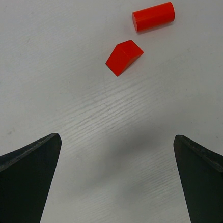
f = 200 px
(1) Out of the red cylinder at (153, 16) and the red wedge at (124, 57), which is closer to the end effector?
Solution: The red wedge
